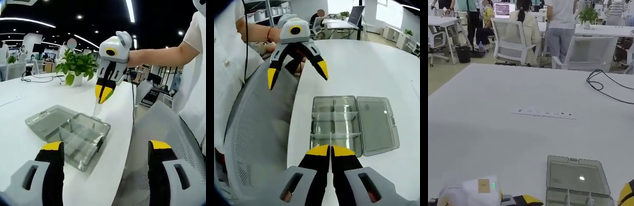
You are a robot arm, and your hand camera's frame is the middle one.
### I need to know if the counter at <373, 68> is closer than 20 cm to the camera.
No

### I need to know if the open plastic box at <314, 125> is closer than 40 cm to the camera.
Yes

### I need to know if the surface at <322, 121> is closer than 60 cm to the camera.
Yes

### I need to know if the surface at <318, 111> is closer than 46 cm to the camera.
Yes

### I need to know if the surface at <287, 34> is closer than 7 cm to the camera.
No

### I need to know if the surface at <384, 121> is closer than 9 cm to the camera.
No

